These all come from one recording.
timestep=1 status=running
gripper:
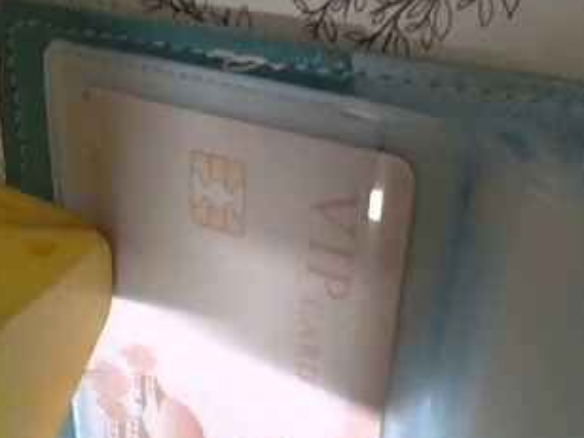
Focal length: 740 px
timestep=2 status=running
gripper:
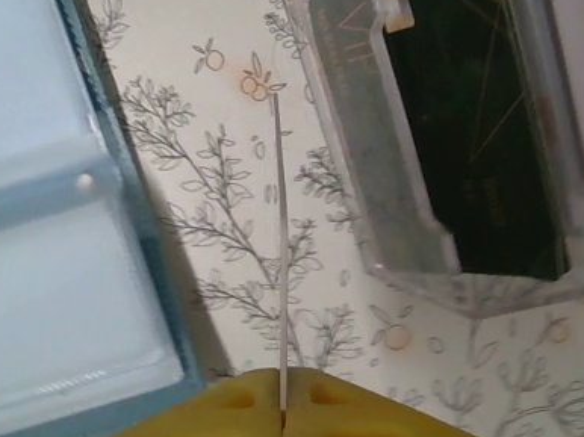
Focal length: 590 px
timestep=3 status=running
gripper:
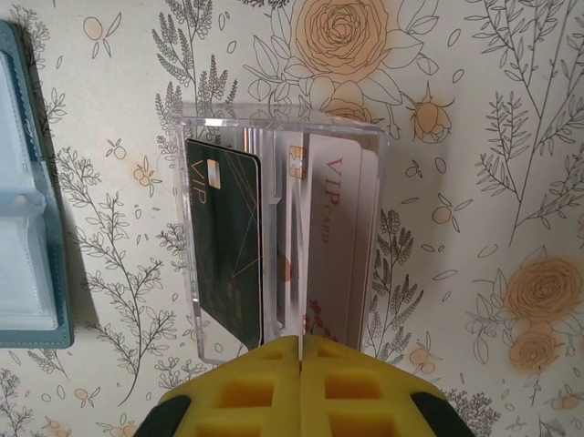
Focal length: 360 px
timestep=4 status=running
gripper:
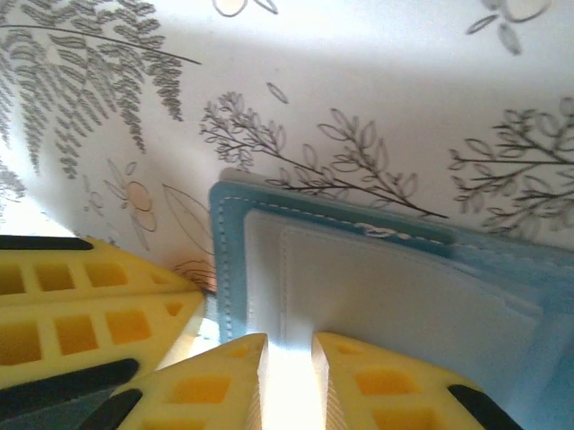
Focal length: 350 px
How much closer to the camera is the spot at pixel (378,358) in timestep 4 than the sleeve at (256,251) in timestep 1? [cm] 3.0cm
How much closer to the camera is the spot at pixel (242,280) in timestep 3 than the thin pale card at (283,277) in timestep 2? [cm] 5.0cm
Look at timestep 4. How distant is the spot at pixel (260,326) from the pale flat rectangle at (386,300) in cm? 4.0cm
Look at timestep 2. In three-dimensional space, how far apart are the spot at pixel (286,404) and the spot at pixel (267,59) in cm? 12.2cm
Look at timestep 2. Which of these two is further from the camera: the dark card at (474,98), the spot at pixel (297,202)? the spot at pixel (297,202)
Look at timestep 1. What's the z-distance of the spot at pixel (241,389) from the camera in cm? 11.5cm
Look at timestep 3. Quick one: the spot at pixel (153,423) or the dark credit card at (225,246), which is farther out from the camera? the dark credit card at (225,246)
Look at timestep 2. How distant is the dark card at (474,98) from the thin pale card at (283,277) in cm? 8.3cm
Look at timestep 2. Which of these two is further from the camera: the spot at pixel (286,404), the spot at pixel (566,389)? the spot at pixel (566,389)
